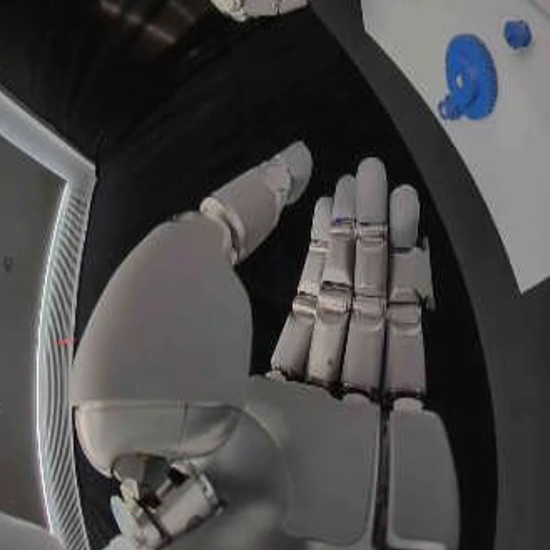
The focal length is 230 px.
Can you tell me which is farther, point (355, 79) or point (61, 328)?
point (61, 328)

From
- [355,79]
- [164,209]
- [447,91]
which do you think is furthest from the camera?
[164,209]

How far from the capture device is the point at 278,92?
82.7cm

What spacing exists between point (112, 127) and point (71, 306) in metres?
1.031

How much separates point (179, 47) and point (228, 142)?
24.66 inches

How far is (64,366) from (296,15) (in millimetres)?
2114

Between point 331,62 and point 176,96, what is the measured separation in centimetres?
91.2

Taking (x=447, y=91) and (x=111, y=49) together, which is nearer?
(x=447, y=91)

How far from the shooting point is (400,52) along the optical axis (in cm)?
21.6

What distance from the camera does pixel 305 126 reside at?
754 millimetres

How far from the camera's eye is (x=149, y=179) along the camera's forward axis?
104.4 cm

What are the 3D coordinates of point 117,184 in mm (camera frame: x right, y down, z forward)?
(-989, -441, 1175)

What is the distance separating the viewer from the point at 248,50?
0.952 m

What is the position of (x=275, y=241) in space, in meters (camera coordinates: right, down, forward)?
(0.000, -0.085, 0.721)

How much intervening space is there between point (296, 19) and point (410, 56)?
3.546ft

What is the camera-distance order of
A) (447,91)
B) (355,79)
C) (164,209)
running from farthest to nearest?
1. (164,209)
2. (355,79)
3. (447,91)

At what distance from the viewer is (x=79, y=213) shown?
121.8 cm

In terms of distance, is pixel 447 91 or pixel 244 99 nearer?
pixel 447 91

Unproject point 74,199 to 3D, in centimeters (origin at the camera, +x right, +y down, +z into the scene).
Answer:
(-142.3, -39.9, 119.1)

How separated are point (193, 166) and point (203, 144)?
9.5 cm

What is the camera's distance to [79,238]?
120.3 centimetres

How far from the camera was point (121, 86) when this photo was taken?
988 mm

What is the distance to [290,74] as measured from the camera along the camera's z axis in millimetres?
824
